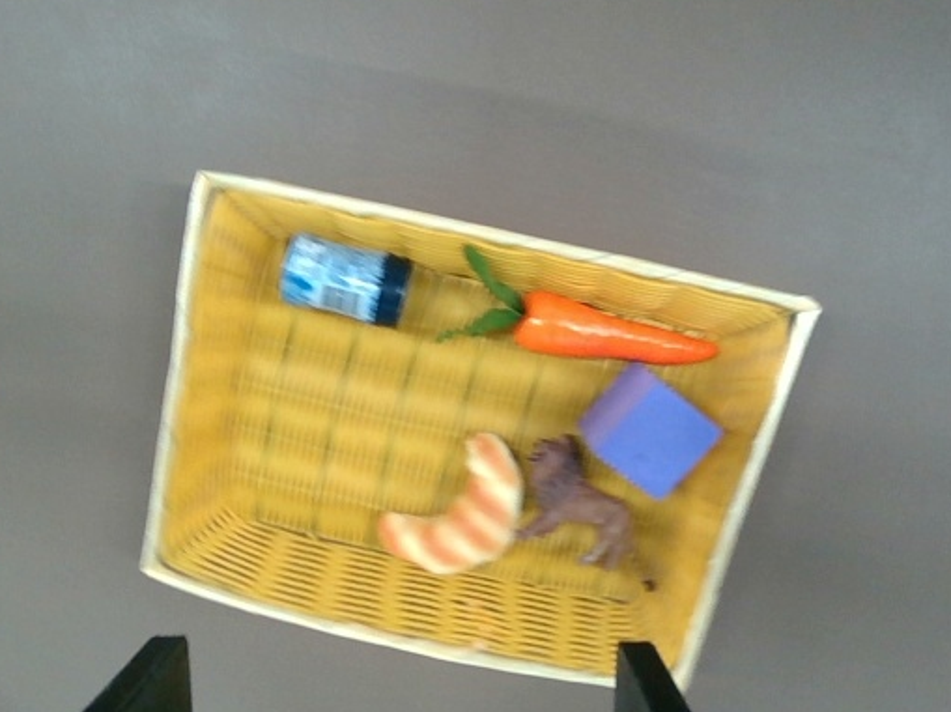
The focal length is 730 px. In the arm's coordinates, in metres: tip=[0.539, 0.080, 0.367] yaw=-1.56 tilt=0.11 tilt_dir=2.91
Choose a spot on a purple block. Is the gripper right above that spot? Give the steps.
Purple block: at (643, 427)
Where the gripper would land: (451, 364)
Error right in the image ≈ 0.125 m
Error up in the image ≈ -0.030 m
Image right, in the arm's axes = (cos(yaw), sin(yaw)) = (cos(-1.56), sin(-1.56)) = (0.011, -1.000)
Image up, in the arm's axes = (-sin(yaw), cos(yaw)) = (1.000, 0.011)
Move = error right · image right + error up · image up = 0.125 · (0.011, -1.000) + (-0.030) · (1.000, 0.011) = (-0.029, -0.125) m
Goal = tip + move = (0.539, 0.080) + (-0.029, -0.125) = (0.510, -0.045) m
Distance to move = √((-0.029)² + (-0.125)²) = 0.128 m
Lined up (within 0.02 m)? 0.128 ≥ 0.02, so no
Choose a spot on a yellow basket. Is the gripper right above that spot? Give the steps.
Yellow basket: at (311, 423)
Where the gripper would land: (451, 364)
Error right in the image ≈ -0.104 m
Error up in the image ≈ -0.044 m
Image right, in the arm's axes = (cos(yaw), sin(yaw)) = (cos(-1.56), sin(-1.56)) = (0.011, -1.000)
Image up, in the arm's axes = (-sin(yaw), cos(yaw)) = (1.000, 0.011)
Move = error right · image right + error up · image up = -0.104 · (0.011, -1.000) + (-0.044) · (1.000, 0.011) = (-0.045, 0.104) m
Goal = tip + move = (0.539, 0.080) + (-0.045, 0.104) = (0.494, 0.184) m
Distance to move = √((-0.045)² + 0.104²) = 0.113 m
Lined up (within 0.02 m)? 0.113 ≥ 0.02, so no
